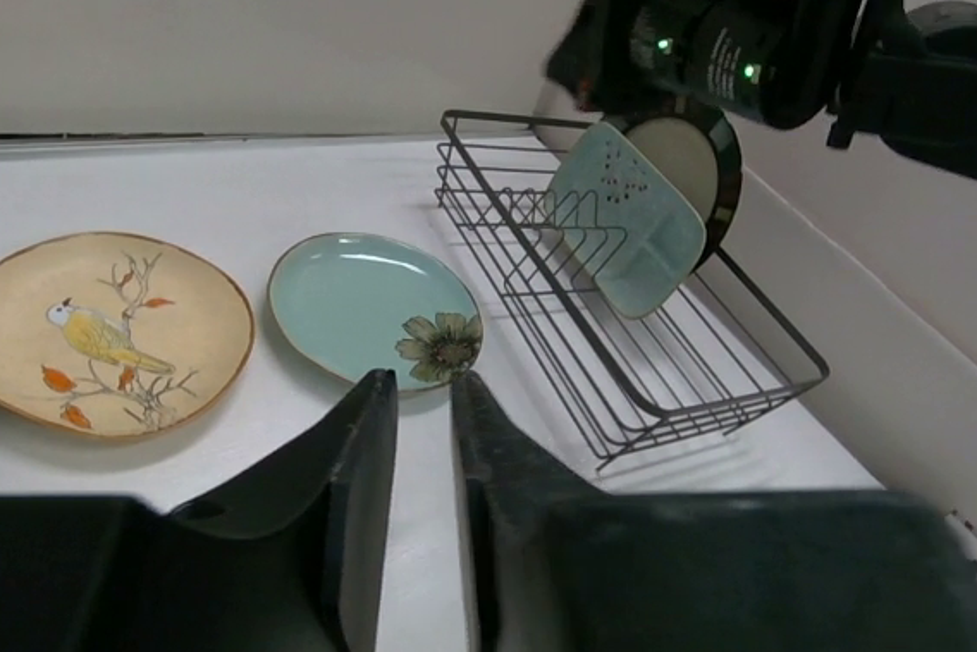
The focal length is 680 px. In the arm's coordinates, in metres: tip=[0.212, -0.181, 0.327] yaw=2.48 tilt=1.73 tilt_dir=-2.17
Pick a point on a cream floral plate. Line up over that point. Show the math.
Cream floral plate: at (110, 336)
Where the gripper would land: below the image
Error right in the image: about -0.155 m
Error up in the image: about 0.256 m
Image right, in the arm's axes = (cos(yaw), sin(yaw)) = (cos(2.48), sin(2.48)) = (-0.789, 0.614)
Image up, in the arm's axes = (-sin(yaw), cos(yaw)) = (-0.614, -0.789)
Move = error right * image right + error up * image up = -0.155 * (-0.789, 0.614) + 0.256 * (-0.614, -0.789) = (-0.035, -0.297) m
Target = tip + move = (0.212, -0.181) + (-0.035, -0.297) = (0.177, -0.478) m
Distance to move = sqrt((-0.035)^2 + (-0.297)^2) = 0.299 m
Lined up already (within 0.02 m)? 0.299 >= 0.02, so no
